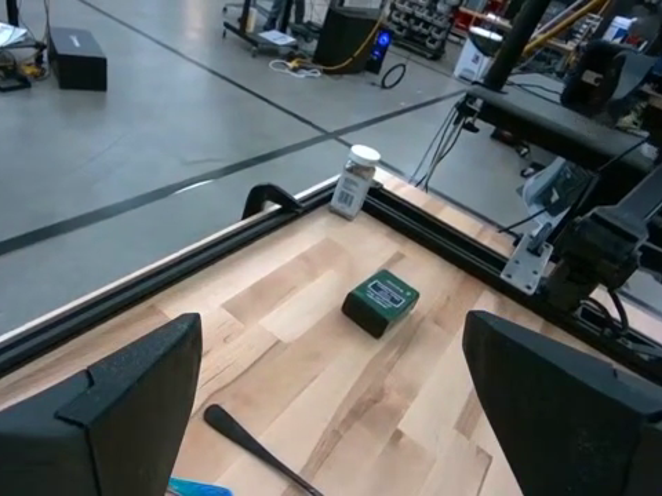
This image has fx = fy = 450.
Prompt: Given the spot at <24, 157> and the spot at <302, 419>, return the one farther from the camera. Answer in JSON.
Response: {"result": "spot at <24, 157>"}

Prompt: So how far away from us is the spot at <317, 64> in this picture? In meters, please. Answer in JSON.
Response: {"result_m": 4.57}

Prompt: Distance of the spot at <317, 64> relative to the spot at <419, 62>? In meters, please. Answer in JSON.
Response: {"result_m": 2.14}

